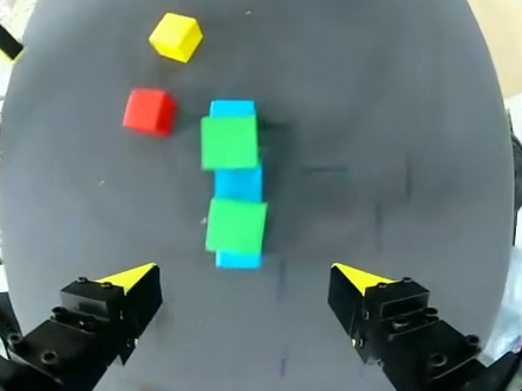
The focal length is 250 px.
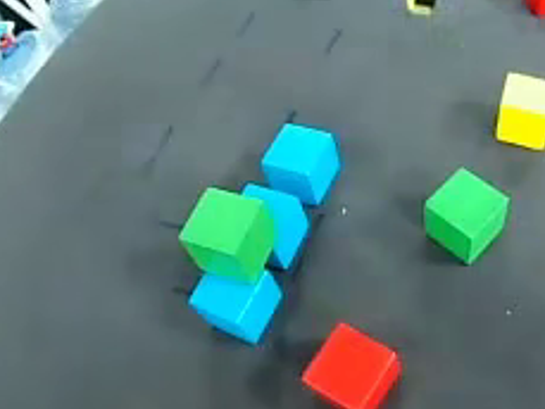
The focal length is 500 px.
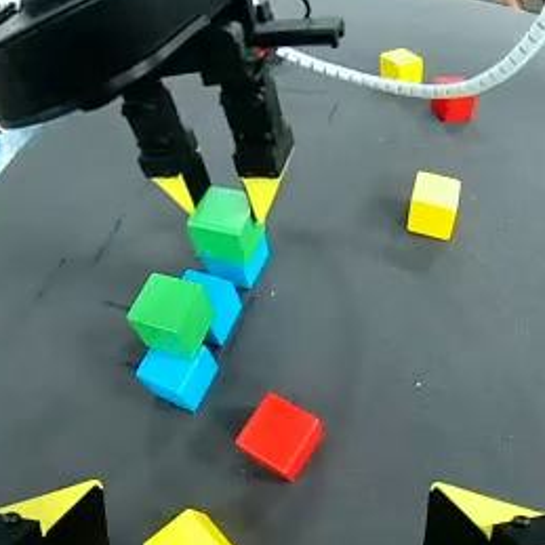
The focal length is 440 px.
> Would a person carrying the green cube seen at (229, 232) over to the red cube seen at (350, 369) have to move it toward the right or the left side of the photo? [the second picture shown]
right
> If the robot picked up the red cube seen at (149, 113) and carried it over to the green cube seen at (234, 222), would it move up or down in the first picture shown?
down
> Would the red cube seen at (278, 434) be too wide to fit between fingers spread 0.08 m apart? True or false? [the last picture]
false
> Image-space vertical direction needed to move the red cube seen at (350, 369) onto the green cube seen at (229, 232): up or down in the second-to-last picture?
up
